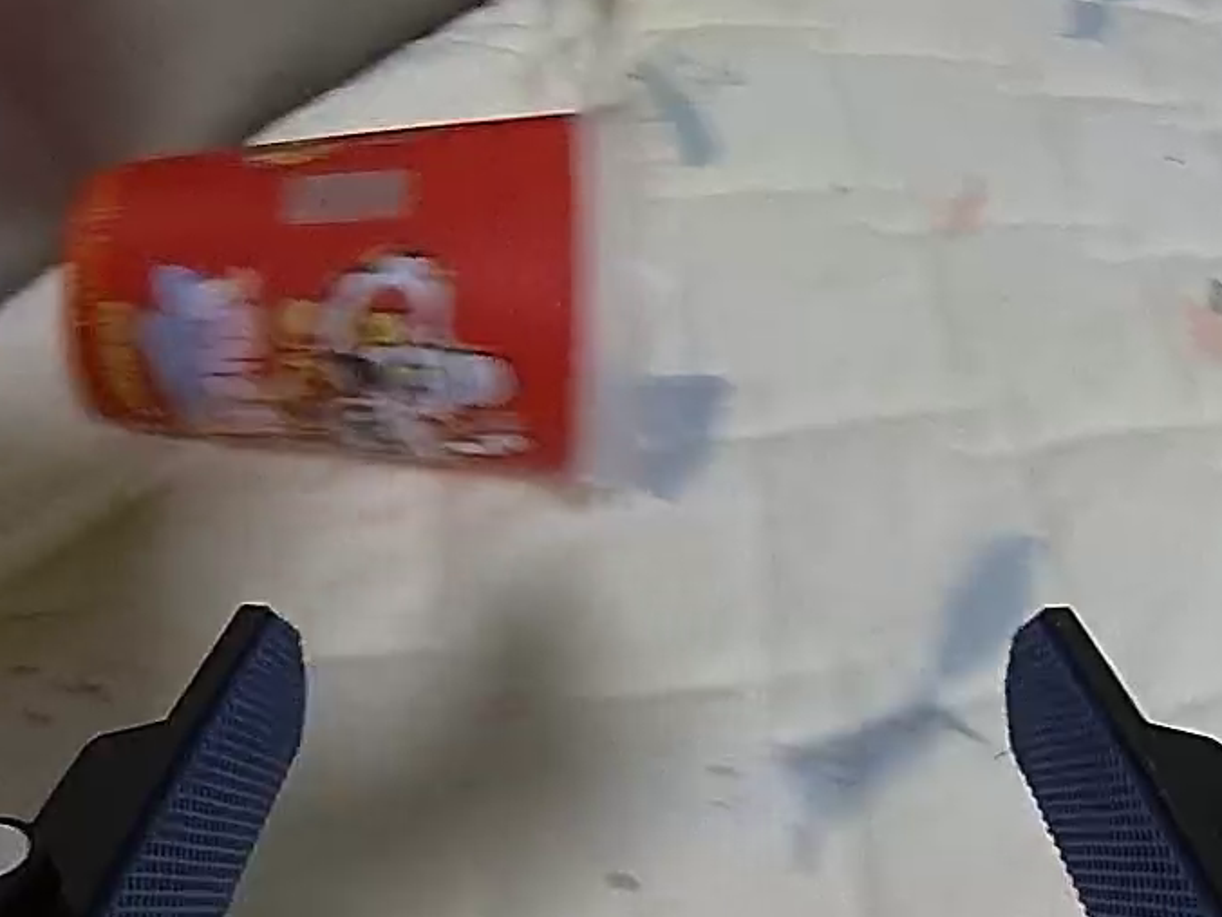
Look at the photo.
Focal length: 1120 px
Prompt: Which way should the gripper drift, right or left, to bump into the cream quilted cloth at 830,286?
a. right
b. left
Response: a. right

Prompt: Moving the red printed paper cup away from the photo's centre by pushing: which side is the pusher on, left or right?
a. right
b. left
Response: a. right

